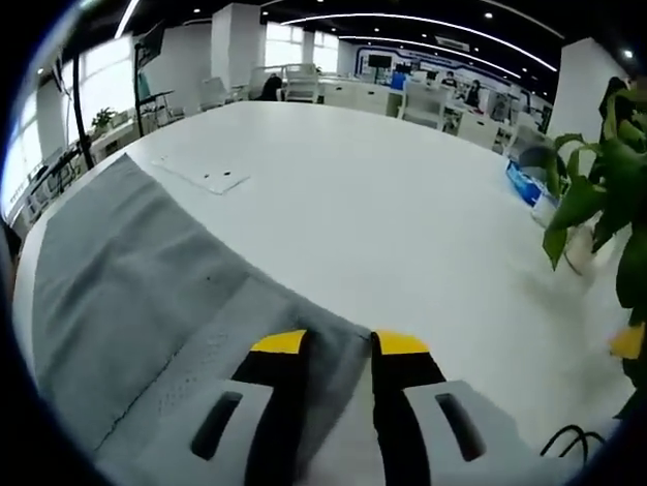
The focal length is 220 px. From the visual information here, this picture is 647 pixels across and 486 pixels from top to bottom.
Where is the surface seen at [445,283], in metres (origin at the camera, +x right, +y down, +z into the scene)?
(0.097, 0.033, 0.152)

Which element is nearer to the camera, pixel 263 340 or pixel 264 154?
pixel 263 340

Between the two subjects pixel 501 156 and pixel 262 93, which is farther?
pixel 262 93

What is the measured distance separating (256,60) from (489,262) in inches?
203.20

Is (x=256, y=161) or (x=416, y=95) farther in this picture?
(x=416, y=95)

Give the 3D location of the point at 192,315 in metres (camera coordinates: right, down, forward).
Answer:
(-0.092, 0.052, 0.128)

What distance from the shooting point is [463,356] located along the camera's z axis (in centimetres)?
10.8

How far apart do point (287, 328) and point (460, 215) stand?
221 millimetres

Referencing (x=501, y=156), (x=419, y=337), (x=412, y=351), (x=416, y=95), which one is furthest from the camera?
(x=416, y=95)

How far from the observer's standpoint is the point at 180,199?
0.23 m

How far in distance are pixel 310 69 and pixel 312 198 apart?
2.81 m

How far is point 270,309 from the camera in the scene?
0.444 feet

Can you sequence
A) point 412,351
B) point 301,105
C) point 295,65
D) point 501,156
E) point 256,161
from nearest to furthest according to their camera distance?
point 412,351 → point 256,161 → point 501,156 → point 301,105 → point 295,65

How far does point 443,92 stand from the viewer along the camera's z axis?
152.8 cm

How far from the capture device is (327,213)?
0.21 meters

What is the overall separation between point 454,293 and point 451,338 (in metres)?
0.04

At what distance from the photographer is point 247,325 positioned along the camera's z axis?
0.12 metres

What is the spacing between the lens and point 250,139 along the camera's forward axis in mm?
389

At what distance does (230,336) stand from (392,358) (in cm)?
9.5

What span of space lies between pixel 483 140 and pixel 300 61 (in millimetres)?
5149

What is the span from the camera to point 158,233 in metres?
0.18

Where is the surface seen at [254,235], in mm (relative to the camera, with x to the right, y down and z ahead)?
(-61, -7, 188)

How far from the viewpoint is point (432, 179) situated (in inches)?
11.09
